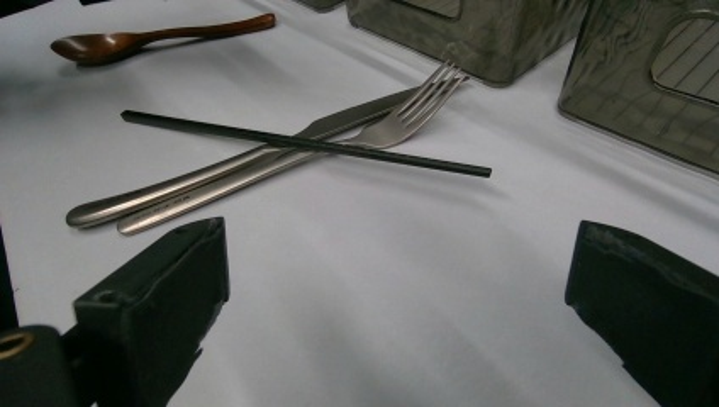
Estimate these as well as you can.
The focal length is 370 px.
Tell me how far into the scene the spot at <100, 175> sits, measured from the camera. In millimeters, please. 219
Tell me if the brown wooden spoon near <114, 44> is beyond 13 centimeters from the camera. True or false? True
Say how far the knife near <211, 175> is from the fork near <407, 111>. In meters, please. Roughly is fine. 0.11
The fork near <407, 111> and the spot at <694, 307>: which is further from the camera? fork near <407, 111>
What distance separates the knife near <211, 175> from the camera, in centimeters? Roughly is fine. 20
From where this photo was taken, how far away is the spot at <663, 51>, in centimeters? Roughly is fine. 15
